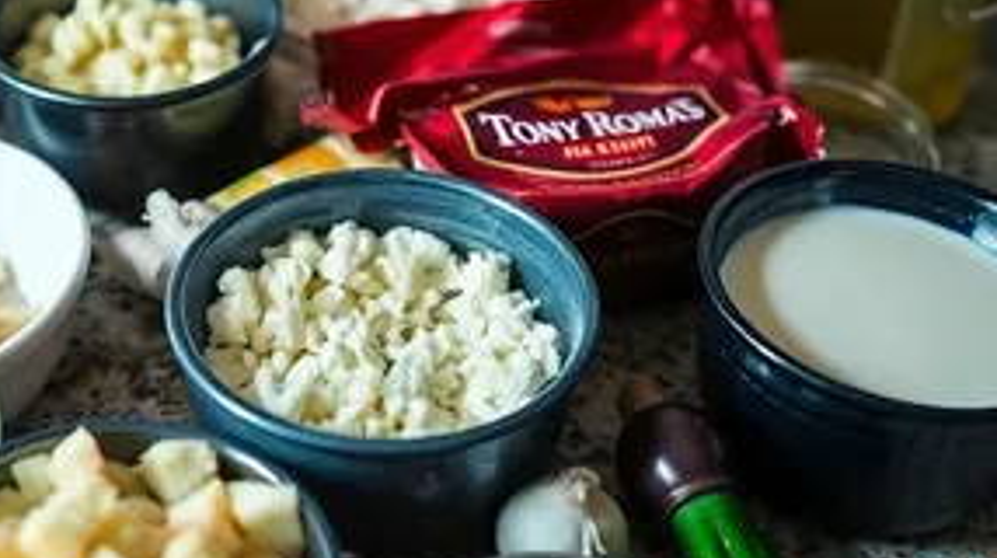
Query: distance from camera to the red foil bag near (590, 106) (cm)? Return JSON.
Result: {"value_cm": 80.1}
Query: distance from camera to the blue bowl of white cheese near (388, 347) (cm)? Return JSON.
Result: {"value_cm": 72.3}
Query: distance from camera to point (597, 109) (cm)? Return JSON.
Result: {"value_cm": 79.9}
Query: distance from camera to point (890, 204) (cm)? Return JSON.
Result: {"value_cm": 76.2}
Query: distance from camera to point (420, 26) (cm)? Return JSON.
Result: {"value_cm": 83.0}
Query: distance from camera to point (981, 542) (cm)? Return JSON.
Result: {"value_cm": 72.6}
